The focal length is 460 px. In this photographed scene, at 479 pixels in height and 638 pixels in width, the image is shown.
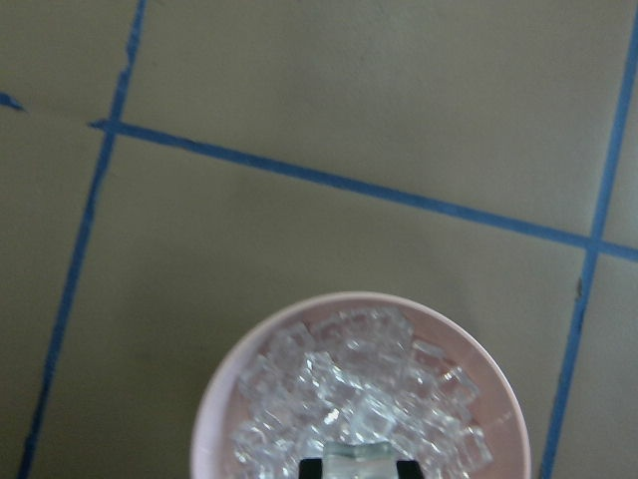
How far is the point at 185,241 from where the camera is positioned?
0.374 m

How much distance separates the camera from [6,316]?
0.370 meters

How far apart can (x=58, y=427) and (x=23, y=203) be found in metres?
0.183

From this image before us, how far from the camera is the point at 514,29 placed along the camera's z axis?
384 millimetres

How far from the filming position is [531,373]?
0.374 meters

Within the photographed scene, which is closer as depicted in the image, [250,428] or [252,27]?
[250,428]

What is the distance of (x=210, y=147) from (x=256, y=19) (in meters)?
0.113

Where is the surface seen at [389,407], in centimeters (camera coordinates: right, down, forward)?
(4.6, 11.4, 31.0)

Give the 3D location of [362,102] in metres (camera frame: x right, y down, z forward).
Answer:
(0.035, -0.112, 0.380)

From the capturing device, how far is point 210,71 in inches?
14.92

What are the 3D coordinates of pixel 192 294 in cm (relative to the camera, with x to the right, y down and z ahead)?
(-10.3, 4.6, 37.2)

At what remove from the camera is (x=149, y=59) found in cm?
37.8

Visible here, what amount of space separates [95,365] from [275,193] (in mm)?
200

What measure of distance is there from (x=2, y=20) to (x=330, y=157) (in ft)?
0.963

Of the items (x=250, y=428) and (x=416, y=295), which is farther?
(x=416, y=295)

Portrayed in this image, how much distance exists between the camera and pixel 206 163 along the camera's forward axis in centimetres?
37.6

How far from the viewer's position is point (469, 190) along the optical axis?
378 millimetres

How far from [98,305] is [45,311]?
43 millimetres

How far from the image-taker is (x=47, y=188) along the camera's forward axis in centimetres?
37.4

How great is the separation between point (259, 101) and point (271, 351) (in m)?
0.200
